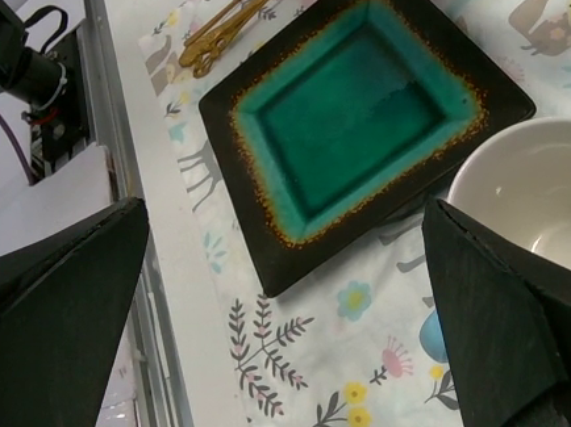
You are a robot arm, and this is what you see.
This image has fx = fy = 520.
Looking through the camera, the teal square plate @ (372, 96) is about 38.3 centimetres away.
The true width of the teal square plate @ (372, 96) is 20.8 centimetres.
